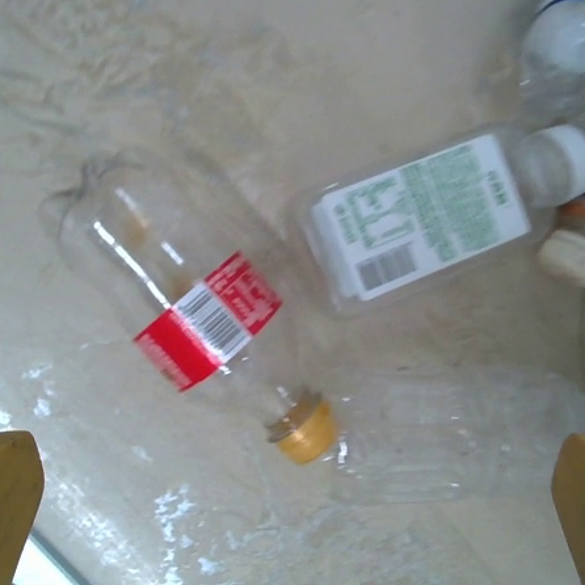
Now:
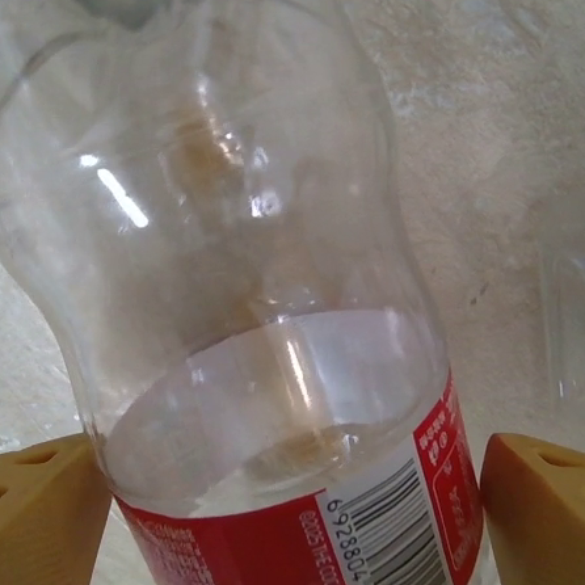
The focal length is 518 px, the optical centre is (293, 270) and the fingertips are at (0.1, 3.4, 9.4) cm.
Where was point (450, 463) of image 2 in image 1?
[232, 289]
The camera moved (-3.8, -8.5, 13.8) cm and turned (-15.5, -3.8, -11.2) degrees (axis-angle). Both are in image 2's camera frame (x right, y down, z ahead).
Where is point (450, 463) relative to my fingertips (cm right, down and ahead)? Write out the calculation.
In image 1: (232, 289)
Lens distortion: small
Without the rotation = (232, 289) rotated by (15.5, 3.8, 11.2) degrees = (277, 138)
Shift in y = 138 - 463 = -325 px
Pixels from centre = 138 - 270 = -132 px
Depth = (focal length × move down - pixels from centre × move ahead) / shift = (518 × (-8.5) - (-132) × 13.8) / (-325) = (-4403 - (-1821.6)) / (-325) = -2581.4 / (-325) = 7.9 cm
Right of the camera = (x - centre x) × depth / focal length = (450 - 293) × 7.9 / 518 = 2.4 cm
Down from the camera = (y - centre y) × depth / focal length = (463 - 270) × 7.9 / 518 = 2.9 cm
From the fingertips = (right, down, depth) - fingertips = (2.4, 2.9, 7.9) - (0.1, 3.4, 9.4) = (2.3, -0.5, -1.5) cm
Would the fingertips close on that exact spot? maybe
